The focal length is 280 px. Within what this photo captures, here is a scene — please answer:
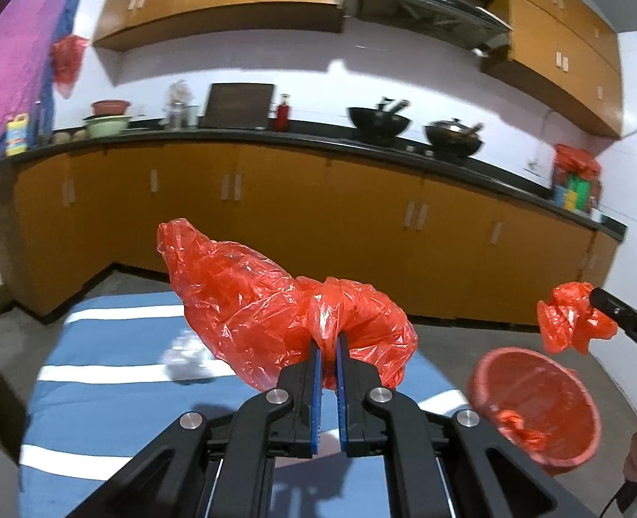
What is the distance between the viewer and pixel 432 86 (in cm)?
134.0

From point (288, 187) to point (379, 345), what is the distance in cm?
103.3

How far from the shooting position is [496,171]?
58.19 inches

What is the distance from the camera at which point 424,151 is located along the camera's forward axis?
1.171 metres

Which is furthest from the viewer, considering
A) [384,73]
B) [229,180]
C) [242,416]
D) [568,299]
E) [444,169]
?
[384,73]

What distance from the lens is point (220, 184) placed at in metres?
1.104

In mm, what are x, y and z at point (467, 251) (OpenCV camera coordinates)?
(678, -41, 1146)

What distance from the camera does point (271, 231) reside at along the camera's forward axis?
117.5 cm

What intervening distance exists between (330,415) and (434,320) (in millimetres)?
1252

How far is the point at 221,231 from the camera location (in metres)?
1.187

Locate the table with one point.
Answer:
[104,407]

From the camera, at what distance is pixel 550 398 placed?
0.364 m

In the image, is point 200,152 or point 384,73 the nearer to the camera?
point 200,152

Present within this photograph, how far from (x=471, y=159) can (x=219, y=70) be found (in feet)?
5.470

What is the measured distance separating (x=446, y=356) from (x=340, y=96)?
1485 mm

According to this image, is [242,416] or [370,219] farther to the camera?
[370,219]

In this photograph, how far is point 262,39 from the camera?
1.300 meters

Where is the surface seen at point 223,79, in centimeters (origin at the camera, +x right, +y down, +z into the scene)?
(-59.4, -111.4, 140.3)
